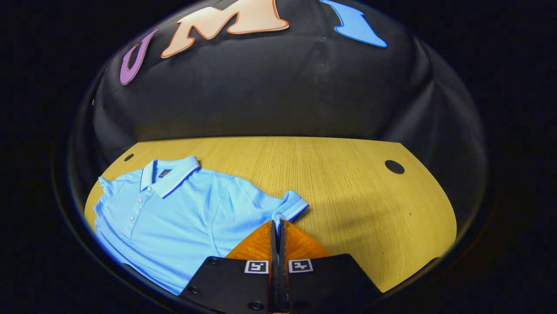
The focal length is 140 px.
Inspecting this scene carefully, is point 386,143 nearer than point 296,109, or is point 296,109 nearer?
point 296,109

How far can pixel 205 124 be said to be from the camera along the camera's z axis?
0.353m

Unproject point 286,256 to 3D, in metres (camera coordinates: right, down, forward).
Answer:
(0.005, 0.076, 0.075)

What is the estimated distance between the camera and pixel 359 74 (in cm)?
25.5

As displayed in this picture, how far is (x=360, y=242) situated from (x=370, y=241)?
0.056 ft

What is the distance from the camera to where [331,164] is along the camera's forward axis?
0.277m

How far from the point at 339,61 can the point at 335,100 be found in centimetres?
12.9

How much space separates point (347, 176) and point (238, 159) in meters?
0.226

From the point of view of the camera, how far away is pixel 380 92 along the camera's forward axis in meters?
0.280

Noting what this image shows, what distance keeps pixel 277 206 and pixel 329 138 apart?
28.7 cm

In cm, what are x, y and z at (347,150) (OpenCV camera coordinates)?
(17.6, -2.9, 32.6)

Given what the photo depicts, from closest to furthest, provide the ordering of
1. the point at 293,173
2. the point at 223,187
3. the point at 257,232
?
the point at 257,232, the point at 223,187, the point at 293,173

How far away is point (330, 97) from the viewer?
309 millimetres

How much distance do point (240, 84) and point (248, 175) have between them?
24.9 centimetres

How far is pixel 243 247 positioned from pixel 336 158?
27.3 cm

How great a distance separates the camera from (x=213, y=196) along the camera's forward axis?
201 millimetres

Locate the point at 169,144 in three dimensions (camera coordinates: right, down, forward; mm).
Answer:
(-374, -64, 364)

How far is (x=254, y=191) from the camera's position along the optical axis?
0.204 meters

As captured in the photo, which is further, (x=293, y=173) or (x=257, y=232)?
(x=293, y=173)

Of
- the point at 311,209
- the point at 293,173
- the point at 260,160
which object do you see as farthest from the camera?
the point at 260,160

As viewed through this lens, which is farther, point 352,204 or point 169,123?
point 169,123

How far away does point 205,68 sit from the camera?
0.240 metres

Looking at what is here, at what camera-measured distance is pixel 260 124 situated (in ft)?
1.198
